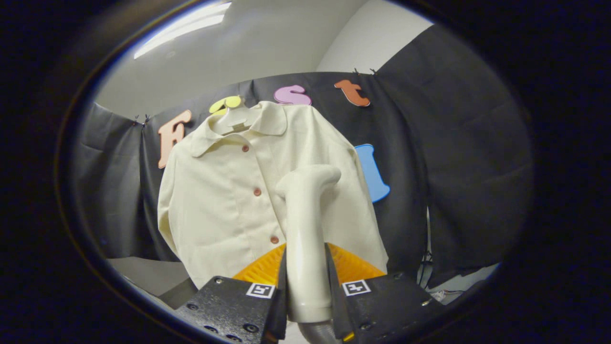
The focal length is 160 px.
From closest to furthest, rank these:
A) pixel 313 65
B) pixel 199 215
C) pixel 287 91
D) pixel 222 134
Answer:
pixel 199 215 < pixel 222 134 < pixel 287 91 < pixel 313 65

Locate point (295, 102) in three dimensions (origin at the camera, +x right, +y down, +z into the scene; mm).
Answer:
(-73, -469, 745)

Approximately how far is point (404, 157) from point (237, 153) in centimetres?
76.7

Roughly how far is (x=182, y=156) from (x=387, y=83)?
4.275 feet

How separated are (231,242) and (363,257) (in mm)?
235

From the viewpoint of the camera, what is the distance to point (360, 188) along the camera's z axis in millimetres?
282

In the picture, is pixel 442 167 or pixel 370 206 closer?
pixel 370 206

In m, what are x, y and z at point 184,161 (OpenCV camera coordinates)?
(-0.270, -0.042, 0.259)

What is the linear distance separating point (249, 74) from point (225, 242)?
2.390m

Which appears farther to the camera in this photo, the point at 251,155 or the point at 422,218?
the point at 422,218

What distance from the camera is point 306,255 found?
10.3 cm

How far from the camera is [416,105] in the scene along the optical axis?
2.319 feet

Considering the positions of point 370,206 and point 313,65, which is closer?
point 370,206

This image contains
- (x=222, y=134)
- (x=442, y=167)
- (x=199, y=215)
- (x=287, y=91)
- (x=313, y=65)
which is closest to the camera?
(x=199, y=215)

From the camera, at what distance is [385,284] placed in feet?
0.189

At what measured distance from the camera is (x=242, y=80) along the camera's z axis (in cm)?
167.5

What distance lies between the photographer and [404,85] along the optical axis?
733mm

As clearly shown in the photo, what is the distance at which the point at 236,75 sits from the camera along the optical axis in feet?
4.994

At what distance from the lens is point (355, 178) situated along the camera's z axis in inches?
11.40

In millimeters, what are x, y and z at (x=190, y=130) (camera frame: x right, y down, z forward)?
(-621, -286, 608)

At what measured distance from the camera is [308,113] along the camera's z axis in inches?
13.88

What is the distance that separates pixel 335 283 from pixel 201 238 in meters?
0.259

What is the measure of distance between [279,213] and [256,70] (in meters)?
2.357
